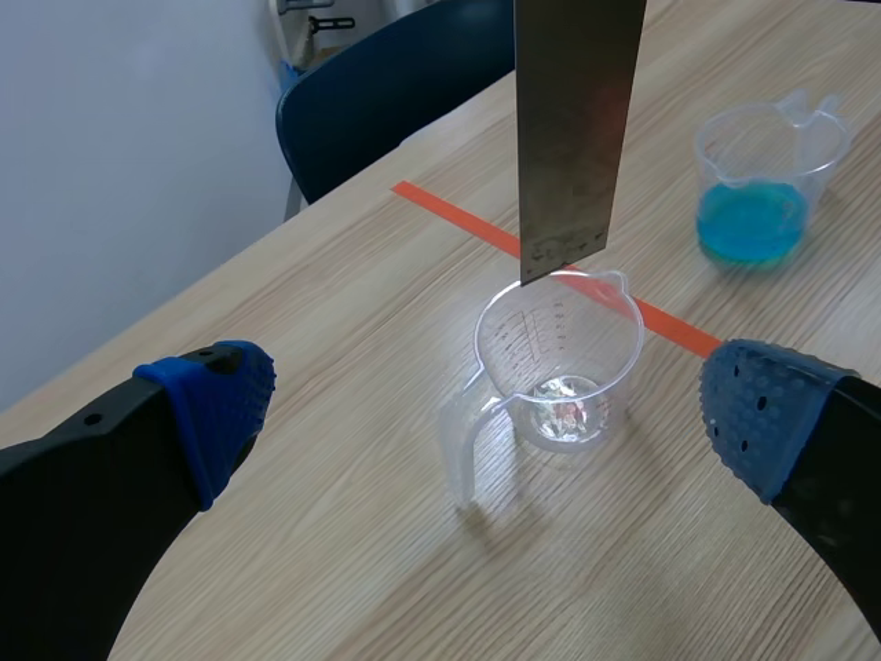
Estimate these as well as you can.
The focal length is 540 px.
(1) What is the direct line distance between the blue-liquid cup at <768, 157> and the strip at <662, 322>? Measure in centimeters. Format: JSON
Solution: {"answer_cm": 16.5}
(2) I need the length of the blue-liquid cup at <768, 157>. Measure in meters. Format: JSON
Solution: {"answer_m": 0.114}
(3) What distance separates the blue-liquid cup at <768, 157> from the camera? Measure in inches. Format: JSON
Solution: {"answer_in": 16.6}
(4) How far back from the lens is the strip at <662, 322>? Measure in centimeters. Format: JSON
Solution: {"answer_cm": 39.5}
